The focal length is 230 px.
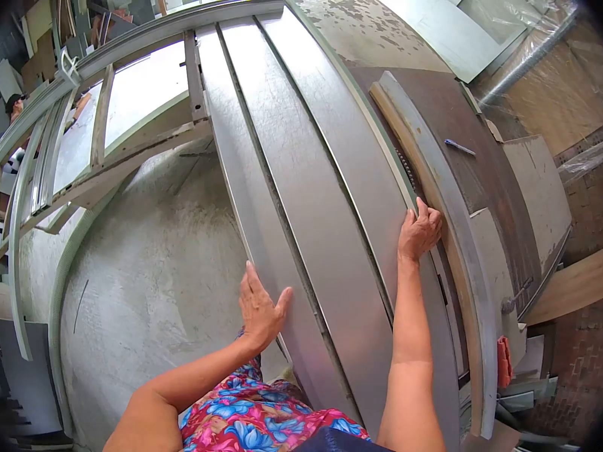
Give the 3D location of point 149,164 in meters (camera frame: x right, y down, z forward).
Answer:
(-0.945, -0.387, 1.198)

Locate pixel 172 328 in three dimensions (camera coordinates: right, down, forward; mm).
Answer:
(-701, 556, 1037)

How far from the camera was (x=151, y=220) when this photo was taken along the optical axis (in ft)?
3.791

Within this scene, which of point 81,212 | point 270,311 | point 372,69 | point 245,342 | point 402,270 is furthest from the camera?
point 81,212

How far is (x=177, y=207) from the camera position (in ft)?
3.968

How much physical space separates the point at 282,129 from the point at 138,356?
136.7 cm

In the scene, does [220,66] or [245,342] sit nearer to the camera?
[245,342]

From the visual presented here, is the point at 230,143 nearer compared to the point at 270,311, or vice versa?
the point at 270,311

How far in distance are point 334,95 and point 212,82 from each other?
324mm

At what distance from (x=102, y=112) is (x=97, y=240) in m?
0.941

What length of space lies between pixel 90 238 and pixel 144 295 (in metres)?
0.530

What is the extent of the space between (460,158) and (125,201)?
1.653m

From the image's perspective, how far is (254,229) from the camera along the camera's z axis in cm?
44.5

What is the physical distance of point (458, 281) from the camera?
1.503 ft

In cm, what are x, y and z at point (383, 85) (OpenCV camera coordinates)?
(21.7, -36.8, 50.3)

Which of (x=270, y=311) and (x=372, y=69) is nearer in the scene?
(x=270, y=311)

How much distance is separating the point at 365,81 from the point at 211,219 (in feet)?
3.372

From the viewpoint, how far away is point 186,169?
48.98 inches

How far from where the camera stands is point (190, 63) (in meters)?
0.503

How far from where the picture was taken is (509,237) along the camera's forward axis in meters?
0.548

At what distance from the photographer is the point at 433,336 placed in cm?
44.8

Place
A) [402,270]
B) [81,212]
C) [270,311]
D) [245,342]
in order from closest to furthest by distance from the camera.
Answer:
[245,342]
[270,311]
[402,270]
[81,212]

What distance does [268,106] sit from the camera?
501 mm
